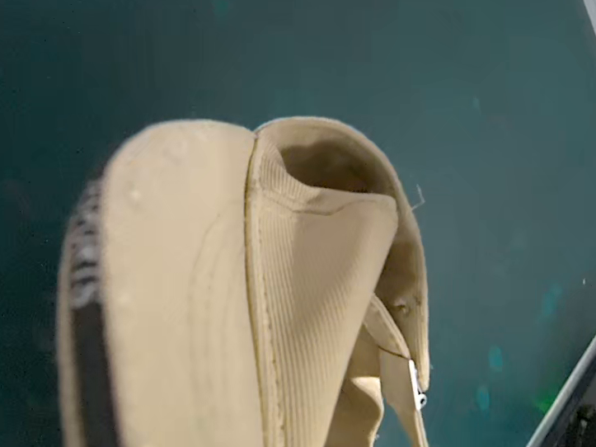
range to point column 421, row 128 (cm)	37.8
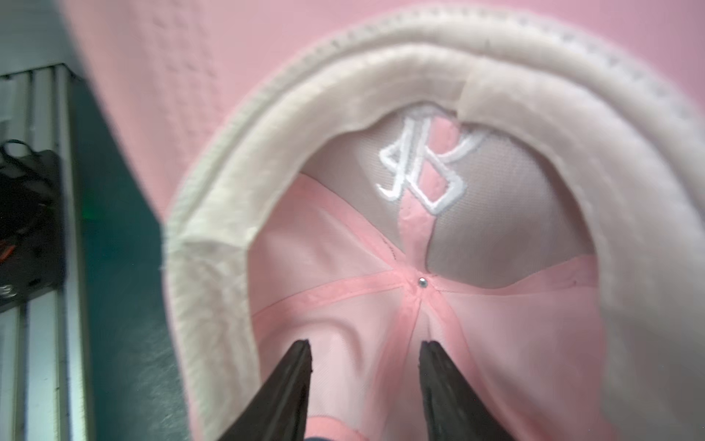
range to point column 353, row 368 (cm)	15.2
